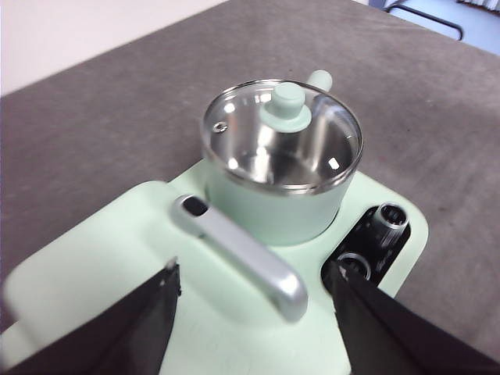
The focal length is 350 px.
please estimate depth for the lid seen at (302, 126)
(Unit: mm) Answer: 326 millimetres
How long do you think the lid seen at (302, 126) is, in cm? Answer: 15.2 centimetres
